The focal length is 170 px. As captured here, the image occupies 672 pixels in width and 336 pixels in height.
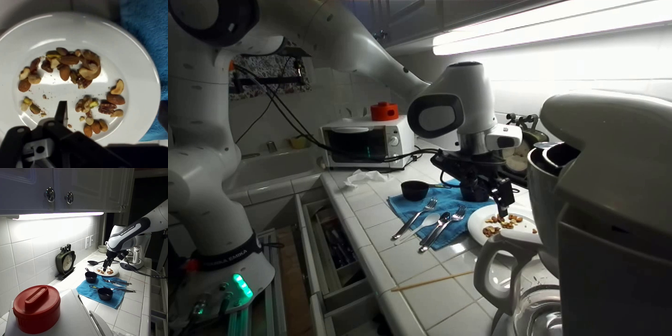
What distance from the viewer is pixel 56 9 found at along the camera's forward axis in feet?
0.56

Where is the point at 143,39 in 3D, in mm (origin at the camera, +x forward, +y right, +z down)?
(174, 60, -45)

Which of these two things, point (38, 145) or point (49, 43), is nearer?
point (38, 145)

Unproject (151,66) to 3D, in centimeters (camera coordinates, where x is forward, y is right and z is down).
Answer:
(17.6, 6.9, -1.8)

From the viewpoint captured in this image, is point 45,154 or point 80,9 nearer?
point 45,154

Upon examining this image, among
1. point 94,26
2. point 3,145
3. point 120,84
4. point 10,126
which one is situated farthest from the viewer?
point 10,126

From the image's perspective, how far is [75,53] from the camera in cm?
18.0

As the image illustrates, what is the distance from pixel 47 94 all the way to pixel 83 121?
2.38 inches

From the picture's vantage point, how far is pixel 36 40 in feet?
0.55

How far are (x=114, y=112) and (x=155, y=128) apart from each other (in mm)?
69

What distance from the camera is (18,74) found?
19.3 cm

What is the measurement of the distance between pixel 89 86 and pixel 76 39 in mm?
61

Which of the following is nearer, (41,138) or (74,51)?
(41,138)

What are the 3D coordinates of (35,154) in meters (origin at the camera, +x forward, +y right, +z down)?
(0.112, -0.032, 0.046)

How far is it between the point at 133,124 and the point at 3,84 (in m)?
0.17

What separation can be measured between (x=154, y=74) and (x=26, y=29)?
0.14 m

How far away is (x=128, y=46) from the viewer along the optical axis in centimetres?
16.7

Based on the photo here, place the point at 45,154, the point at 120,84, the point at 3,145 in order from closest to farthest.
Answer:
the point at 3,145, the point at 45,154, the point at 120,84

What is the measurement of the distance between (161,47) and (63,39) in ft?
0.34

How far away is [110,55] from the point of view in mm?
176

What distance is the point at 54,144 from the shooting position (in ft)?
0.35

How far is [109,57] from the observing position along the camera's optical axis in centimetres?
17.8

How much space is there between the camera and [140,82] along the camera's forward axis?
0.19 meters
